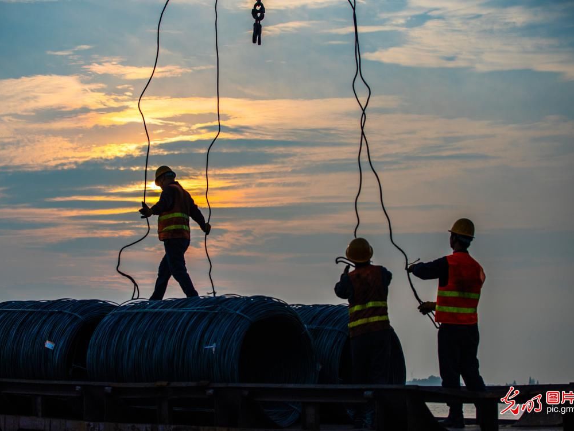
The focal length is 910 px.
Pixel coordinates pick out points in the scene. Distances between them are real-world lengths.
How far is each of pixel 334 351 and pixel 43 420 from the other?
11.3 feet

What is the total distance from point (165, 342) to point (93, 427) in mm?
1124

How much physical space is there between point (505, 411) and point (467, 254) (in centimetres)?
174

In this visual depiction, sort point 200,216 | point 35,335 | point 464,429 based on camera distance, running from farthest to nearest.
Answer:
point 200,216 → point 35,335 → point 464,429

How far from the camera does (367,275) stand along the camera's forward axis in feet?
31.2

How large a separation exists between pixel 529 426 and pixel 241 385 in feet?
12.1

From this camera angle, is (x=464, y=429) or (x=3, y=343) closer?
(x=464, y=429)

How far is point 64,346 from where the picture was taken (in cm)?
1073

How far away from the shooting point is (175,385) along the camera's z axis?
29.1 ft

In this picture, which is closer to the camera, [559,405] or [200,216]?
[559,405]

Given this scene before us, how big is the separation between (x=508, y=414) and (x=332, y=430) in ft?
6.76

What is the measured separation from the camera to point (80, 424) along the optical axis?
31.2ft

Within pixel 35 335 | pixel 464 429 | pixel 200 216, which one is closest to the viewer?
pixel 464 429

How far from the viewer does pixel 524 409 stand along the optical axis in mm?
9932

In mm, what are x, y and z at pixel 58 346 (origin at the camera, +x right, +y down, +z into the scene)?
(-2696, 1543, 10755)

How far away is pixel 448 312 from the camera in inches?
365

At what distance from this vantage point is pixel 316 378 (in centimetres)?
1047

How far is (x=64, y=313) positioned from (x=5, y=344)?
2.70 ft

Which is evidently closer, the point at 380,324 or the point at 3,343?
the point at 380,324

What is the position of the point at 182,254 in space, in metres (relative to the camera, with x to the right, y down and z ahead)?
(-1.48, 0.55, 12.94)

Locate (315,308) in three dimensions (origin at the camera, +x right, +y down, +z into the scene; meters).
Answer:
(0.37, 1.21, 11.80)

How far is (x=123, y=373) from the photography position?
32.5ft

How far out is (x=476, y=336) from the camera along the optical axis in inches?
369
